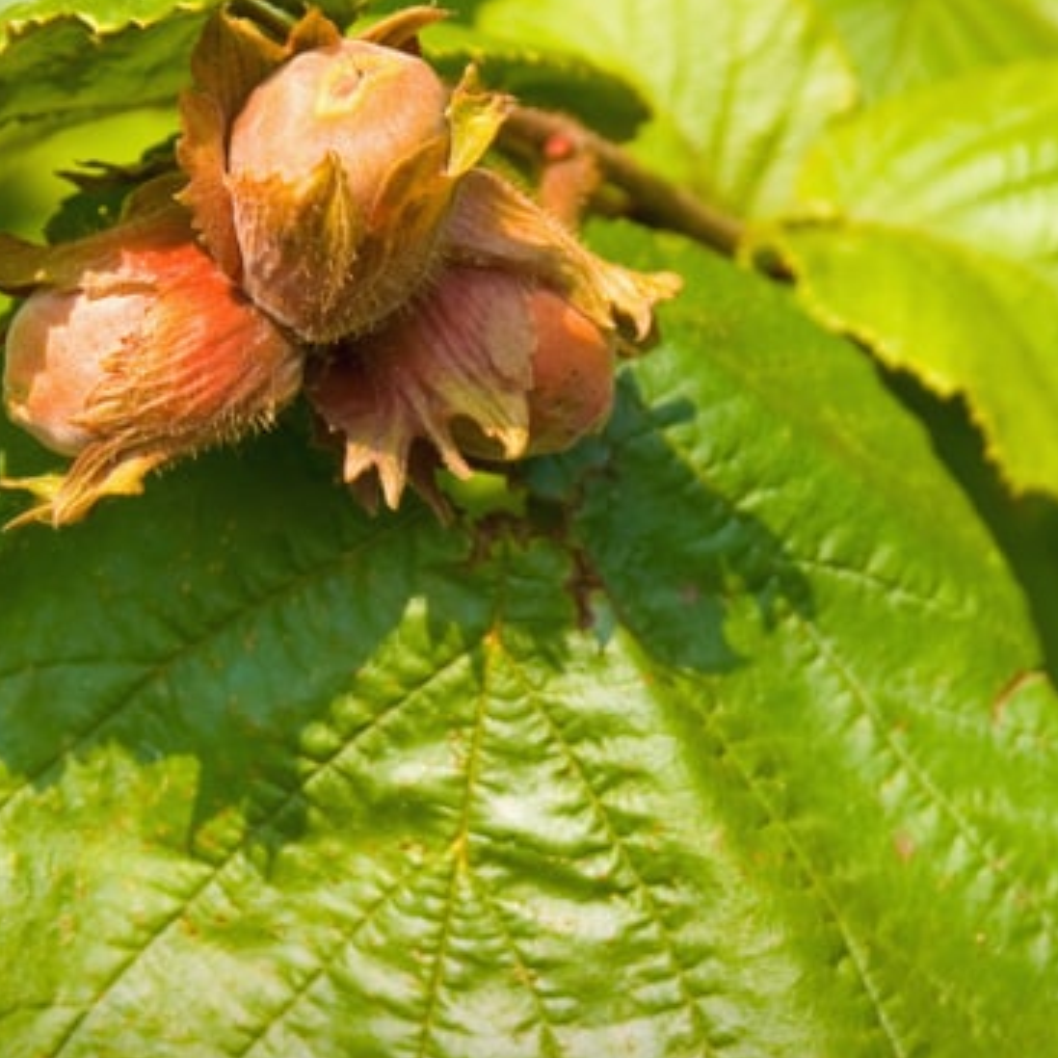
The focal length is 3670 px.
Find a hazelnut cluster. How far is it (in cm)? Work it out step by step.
Location: (316, 281)
Edge pixels: (10, 328), (669, 276)
Apparent span = √((669 - 10)² + (328 - 276)²) = 661 px
Physical span ≈ 4.4 cm
Distance from the camera = focal length · physical span / apparent span = 3670 · 4.4 / 661 = 24.4 cm
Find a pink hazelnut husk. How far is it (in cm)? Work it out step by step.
Location: (131, 357)
Edge pixels: (7, 345), (302, 371)
Apparent span = √((302 - 7)² + (371 - 345)²) = 296 px
Physical span ≈ 2.0 cm
Distance from the camera = focal length · physical span / apparent span = 3670 · 2.0 / 296 = 24.8 cm
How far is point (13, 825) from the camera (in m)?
0.267
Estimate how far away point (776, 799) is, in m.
0.271
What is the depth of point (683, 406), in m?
0.278
